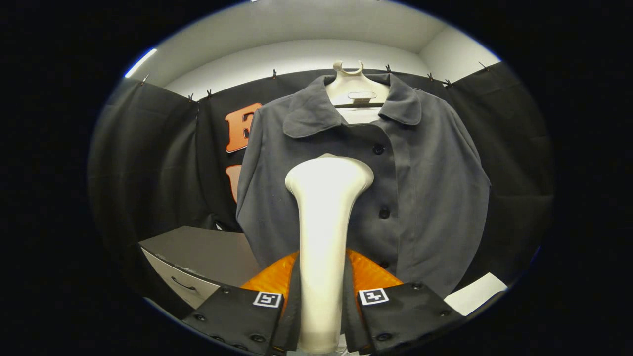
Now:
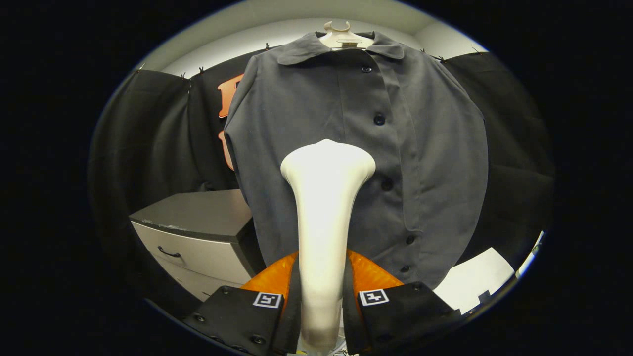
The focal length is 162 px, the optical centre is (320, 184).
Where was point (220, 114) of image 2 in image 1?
[228, 149]
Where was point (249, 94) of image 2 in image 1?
[256, 173]
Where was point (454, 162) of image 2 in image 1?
[451, 236]
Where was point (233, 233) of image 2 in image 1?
hidden
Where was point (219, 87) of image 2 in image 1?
[227, 117]
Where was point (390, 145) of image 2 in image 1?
[392, 235]
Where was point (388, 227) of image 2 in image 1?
hidden
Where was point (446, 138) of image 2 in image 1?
[448, 215]
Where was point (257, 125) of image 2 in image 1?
[267, 211]
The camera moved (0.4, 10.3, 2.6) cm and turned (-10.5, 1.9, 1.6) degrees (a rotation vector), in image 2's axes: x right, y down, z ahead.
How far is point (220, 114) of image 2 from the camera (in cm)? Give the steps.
In image 1: (228, 149)
Lens distortion: too large to triangulate
Depth by eye ≈ 85.4 cm
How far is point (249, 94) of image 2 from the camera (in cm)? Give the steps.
In image 1: (256, 173)
Lens distortion: too large to triangulate
Depth by eye ≈ 20.0 cm
